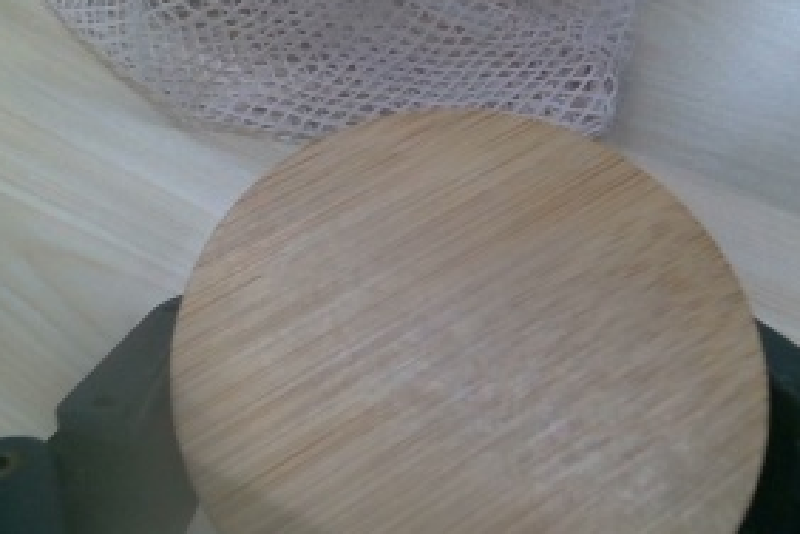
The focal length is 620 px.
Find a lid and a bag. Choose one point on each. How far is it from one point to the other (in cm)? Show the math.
Lid: at (466, 373), depth ≈ 6.1 cm
Bag: at (350, 32), depth ≈ 20.9 cm
Gap in the image plane ≈ 9.7 cm
Depth gap = 20.9 - 6.1 = 14.8 cm
Distance = √(gap in the image plane² + depth gap²) = √(9.7² + 14.8²) = 17.7 cm
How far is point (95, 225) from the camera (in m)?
0.180
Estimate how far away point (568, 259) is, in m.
0.066
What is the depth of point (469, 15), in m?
0.209
